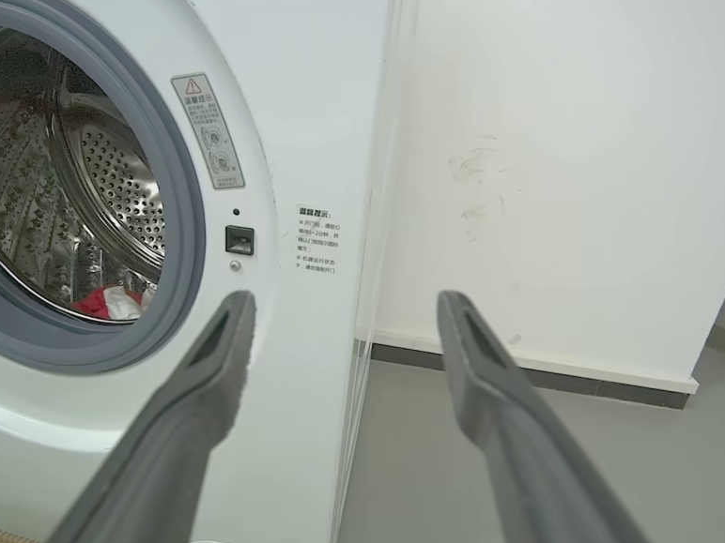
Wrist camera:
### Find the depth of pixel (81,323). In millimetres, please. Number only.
511

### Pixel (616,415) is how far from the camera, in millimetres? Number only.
964

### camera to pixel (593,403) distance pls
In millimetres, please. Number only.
992

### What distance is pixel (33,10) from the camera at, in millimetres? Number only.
316

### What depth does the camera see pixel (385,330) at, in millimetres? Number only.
1021

